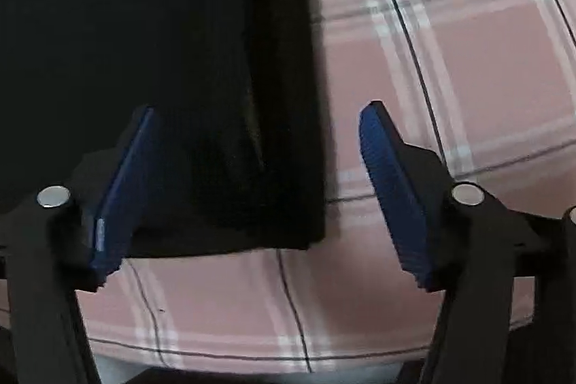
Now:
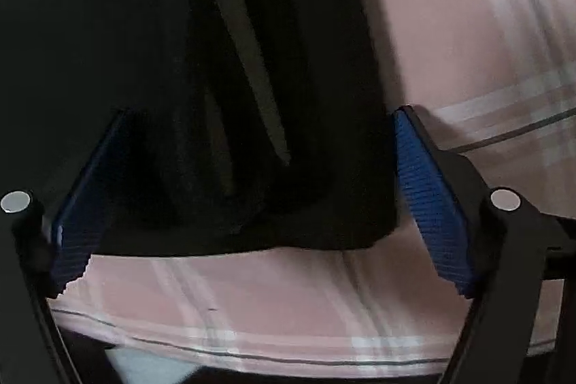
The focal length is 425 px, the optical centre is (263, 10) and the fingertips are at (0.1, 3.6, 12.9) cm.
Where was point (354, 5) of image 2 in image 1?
[311, 95]
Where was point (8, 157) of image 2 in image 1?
out of view
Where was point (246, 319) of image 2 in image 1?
[189, 320]
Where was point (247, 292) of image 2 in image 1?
[193, 294]
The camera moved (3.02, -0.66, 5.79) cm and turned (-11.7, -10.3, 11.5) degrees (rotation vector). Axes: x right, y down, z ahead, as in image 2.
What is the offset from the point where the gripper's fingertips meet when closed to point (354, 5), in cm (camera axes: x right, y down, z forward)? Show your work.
Same point in image 1: (311, 95)
Lens distortion: small
Without the rotation = (311, 95) rotated by (11.7, 10.3, -11.5) degrees = (397, -10)
Parallax in x = 397 − 354 = 43 px
Pixels from centre = 397 − 263 = 134 px
Depth = (focal length × move right − pixels from centre × move ahead) ÷ parallax = (425 × 3.02 − 134 × 5.79) ÷ 43 = (1283.5 − 775.86) ÷ 43 = 507.64 ÷ 43 = 11.8 cm
Right of the camera = (x − centre x) × depth ÷ focal length = (354 − 263) × 11.8 ÷ 425 = 2.5 cm
Down from the camera = (y − centre y) × depth ÷ focal length = (5 − 10) × 11.8 ÷ 425 = -0.1 cm
Offset = (right, down, depth) − fingertips = (2.5, -0.1, 11.8) − (0.1, 3.6, 12.9) = (2.4, -3.7, -1.1) cm
Between the fingers? no
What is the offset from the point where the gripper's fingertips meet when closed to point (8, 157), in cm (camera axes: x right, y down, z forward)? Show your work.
Same point in image 1: out of view, so can't triangulate
Depth by eye ≈ 18.5 cm
Right of the camera ≈ -13.4 cm
Down from the camera ≈ 7.8 cm
Offset = (right, down, depth) − fingertips = (-13.4, 7.8, 18.5) − (0.1, 3.6, 12.9) = (-13.5, 4.2, 5.6) cm
Between the fingers? no
